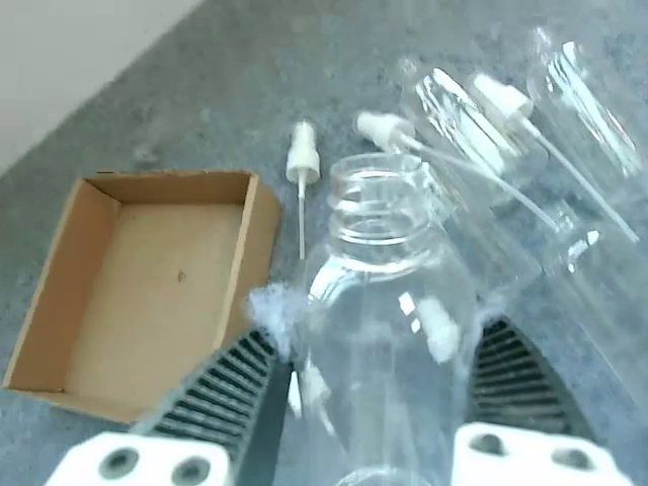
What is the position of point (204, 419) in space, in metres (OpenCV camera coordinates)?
(-0.023, 0.034, 0.089)

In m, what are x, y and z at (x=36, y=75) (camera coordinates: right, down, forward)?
(-0.243, -0.141, 0.387)

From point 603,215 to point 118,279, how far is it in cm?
32.3

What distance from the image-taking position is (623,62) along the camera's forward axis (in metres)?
0.276

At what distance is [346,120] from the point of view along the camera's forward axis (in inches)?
12.85

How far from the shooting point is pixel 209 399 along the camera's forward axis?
94mm

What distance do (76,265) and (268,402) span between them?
0.285 m

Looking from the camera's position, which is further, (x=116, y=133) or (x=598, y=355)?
(x=116, y=133)

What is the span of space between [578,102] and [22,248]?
434mm

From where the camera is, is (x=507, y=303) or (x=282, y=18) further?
(x=282, y=18)

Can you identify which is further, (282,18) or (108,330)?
(282,18)

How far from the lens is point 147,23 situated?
16.02 inches

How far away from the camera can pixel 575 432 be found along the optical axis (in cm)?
7.8

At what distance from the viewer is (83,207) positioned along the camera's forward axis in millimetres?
335

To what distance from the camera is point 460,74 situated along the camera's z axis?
1.015 feet

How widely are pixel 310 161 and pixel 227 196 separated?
6.5 centimetres

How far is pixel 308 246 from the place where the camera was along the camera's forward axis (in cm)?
30.4

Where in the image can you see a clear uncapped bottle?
(390,273)
